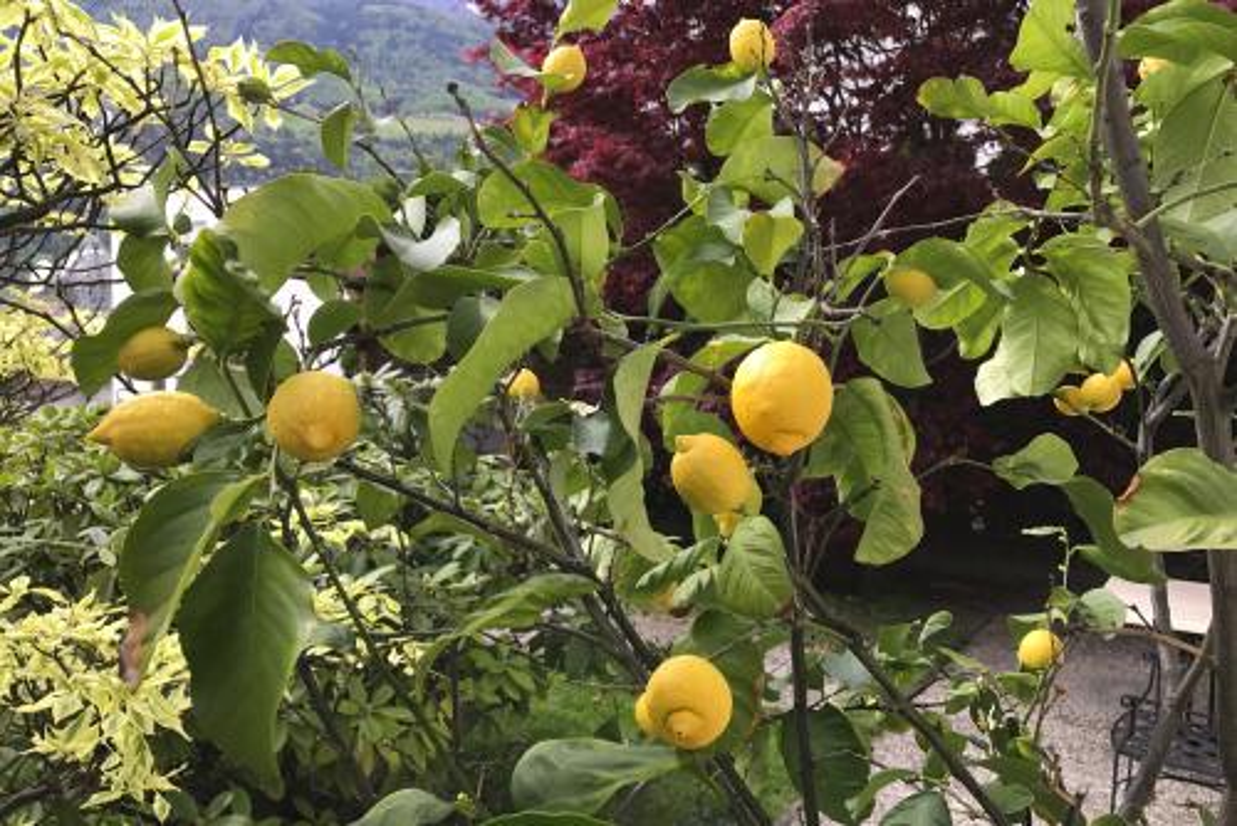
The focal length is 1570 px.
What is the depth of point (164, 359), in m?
1.08
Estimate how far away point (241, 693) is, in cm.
96.0
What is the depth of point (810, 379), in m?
1.13
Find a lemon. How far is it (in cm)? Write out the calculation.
Location: (154, 429)
Opposite edges: (87, 438), (218, 414)
Span in the image = sqrt((218 - 87)^2 + (438 - 414)^2) = 133 px
Physical span: about 9.2 cm
Distance = focal length * physical span / span in the image = 1570 * 9.2 / 133 = 108.6 cm
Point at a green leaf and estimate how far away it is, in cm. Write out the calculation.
Location: (246, 646)
Opposite edges: (241, 765), (253, 525)
Span in the image = sqrt((253 - 241)^2 + (765 - 525)^2) = 240 px
Physical span: about 14.9 cm
Distance = focal length * physical span / span in the image = 1570 * 14.9 / 240 = 97.5 cm
